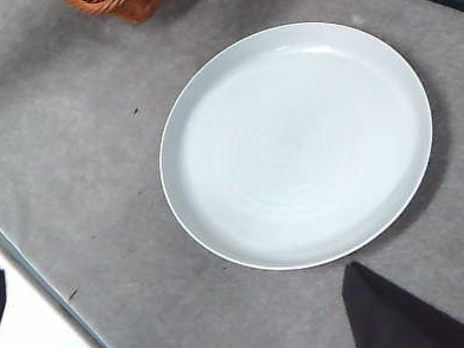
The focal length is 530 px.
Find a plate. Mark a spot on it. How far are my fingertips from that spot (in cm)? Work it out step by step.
Where the fingertips would meet: pixel (178, 280), depth ≈ 12.3 cm
Plate: pixel (298, 146), depth ≈ 37.2 cm
Forward = object depth - fingertip depth = 37.2 - 12.3 = 24.9 cm
Right of the fingertips ≈ 8.5 cm
Down from the fingertips ≈ -3.4 cm
Total distance = √(forward² + right² + down²) = √(24.9² + 8.5² + (-3.4)²) = 26.5 cm
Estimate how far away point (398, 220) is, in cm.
32.6
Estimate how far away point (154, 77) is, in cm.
46.1
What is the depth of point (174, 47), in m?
0.465
